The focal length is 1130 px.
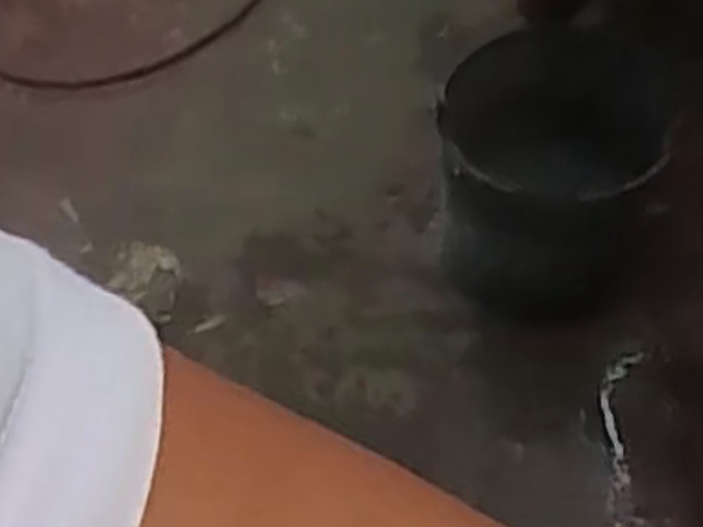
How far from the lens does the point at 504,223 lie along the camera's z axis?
1.493 metres

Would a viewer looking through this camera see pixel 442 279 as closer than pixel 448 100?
No

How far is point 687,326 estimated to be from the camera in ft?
5.277

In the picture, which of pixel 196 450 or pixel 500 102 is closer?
pixel 196 450

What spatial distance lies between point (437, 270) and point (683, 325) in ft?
1.188

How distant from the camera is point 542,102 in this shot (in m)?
1.483

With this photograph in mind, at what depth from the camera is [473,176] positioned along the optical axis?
143.1cm

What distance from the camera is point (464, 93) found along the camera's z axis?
1.455 meters

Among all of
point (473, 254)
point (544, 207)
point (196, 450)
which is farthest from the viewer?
point (473, 254)

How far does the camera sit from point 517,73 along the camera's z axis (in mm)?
1484

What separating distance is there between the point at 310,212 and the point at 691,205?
1.812ft

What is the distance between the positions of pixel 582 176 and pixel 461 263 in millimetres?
274

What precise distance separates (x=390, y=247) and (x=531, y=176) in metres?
0.333

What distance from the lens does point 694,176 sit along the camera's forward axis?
5.129ft

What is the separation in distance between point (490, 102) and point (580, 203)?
0.608ft

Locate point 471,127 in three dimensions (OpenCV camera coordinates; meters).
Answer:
(0.153, -0.173, 1.433)

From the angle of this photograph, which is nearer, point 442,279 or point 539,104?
point 539,104

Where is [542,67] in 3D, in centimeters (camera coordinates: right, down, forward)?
(25.3, -25.8, 148.9)

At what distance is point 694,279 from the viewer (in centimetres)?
160.7

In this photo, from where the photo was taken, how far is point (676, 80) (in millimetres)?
1544

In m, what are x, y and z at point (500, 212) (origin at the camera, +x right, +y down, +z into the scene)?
(0.196, -0.066, 1.472)

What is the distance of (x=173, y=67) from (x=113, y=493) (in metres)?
1.917

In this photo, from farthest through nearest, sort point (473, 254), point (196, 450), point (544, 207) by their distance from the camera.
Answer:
point (473, 254), point (544, 207), point (196, 450)
